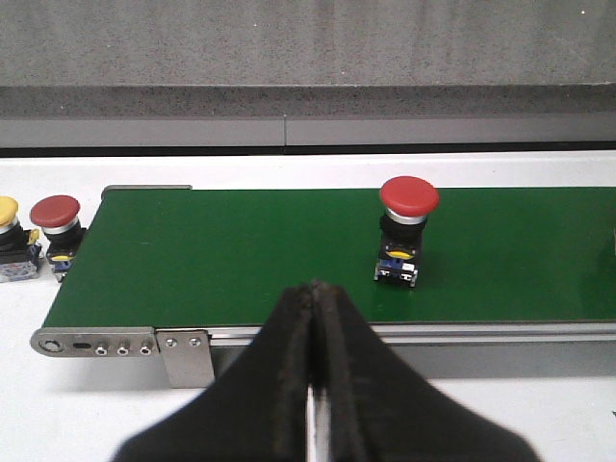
Query: Distance of the spare red button at pixel x=54, y=222 from the lens?
Result: approx. 15.1 inches
Query: Which has more distance from the camera: point x=489, y=303 or the spare yellow button at pixel x=7, y=237?
Result: the spare yellow button at pixel x=7, y=237
Query: Estimate the camera's range to point x=570, y=407.
Result: approx. 13.8 inches
Query: Point x=92, y=296 — depth?
Result: approx. 13.1 inches
Query: Straight-line distance, the spare yellow button at pixel x=7, y=237 to the spare red button at pixel x=54, y=222?
Result: approx. 2.1 inches
Query: How far off is point x=219, y=365 from whoever took this picture?
Result: approx. 14.4 inches
Query: I'm trying to figure out if point x=246, y=38 or point x=449, y=238 is closer to the camera. Which?
Result: point x=449, y=238
Query: How far do you reckon point x=449, y=238 is from point x=92, y=296?
Result: approx. 10.7 inches
